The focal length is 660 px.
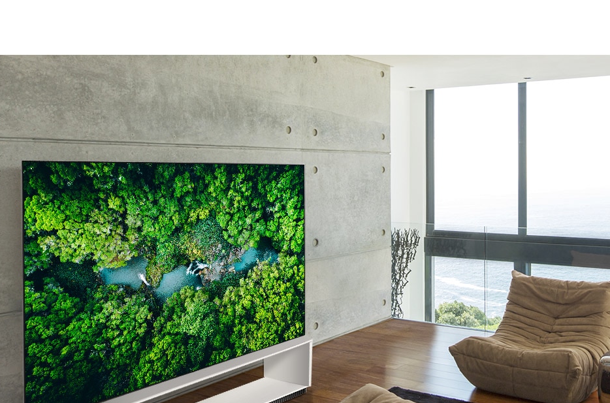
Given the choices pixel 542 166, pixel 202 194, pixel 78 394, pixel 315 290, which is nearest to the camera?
pixel 78 394

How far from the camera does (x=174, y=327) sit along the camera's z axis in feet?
13.1

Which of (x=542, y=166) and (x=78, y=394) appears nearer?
(x=78, y=394)

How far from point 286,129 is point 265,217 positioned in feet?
3.36

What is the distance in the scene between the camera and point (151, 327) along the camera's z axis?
387 cm

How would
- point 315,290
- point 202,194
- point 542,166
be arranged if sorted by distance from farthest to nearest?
point 542,166
point 315,290
point 202,194

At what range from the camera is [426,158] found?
863cm

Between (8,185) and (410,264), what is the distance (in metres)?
4.05

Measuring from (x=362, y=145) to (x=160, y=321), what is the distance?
2926mm

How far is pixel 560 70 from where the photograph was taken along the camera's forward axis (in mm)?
6447

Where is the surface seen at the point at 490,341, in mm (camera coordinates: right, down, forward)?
(1288, 969, 4462)

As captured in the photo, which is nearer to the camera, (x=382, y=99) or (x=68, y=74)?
(x=68, y=74)

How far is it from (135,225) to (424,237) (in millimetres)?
3489

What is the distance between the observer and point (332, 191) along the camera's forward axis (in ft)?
19.2

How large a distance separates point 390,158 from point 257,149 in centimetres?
272

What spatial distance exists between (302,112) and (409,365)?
7.25ft

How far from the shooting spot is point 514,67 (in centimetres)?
622

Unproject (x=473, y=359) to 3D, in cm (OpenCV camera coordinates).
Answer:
(114, 107, 438)

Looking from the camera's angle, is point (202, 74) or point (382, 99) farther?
point (382, 99)

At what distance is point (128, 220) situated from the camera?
373 cm

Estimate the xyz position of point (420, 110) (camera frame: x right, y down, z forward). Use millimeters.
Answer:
(1531, -1206, 8572)

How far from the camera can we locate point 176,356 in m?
4.00

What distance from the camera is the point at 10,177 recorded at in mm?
3571
